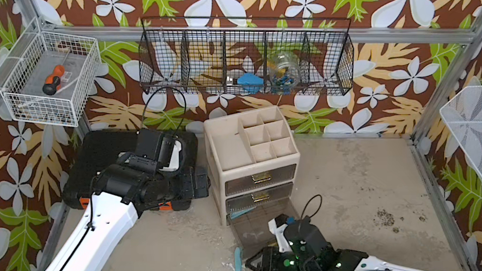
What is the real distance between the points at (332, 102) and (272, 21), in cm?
37.0
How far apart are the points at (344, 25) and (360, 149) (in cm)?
44.0
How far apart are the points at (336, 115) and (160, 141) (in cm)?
79.4
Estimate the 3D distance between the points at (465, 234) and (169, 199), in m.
0.901
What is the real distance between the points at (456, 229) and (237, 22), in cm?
89.9
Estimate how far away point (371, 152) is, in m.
1.211
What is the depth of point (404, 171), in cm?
115.2
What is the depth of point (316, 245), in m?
0.654
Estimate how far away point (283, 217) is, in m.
0.802
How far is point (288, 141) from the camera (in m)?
0.869
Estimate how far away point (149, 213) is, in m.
1.032
